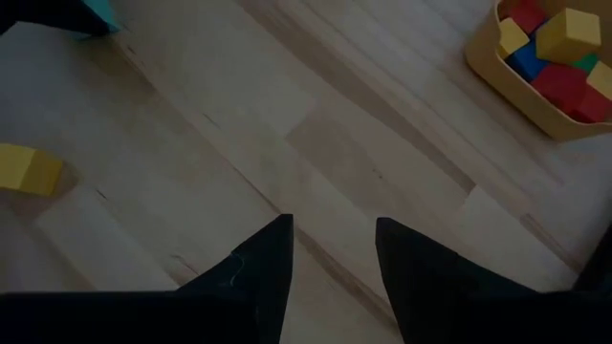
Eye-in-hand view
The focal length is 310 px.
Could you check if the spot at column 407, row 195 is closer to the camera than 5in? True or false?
False
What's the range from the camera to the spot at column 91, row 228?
9.2in
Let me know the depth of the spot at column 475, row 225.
10.6in
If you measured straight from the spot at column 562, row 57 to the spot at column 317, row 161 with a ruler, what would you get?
9.0in
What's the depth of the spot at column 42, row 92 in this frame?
10.0in
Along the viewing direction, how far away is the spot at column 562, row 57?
10.5in
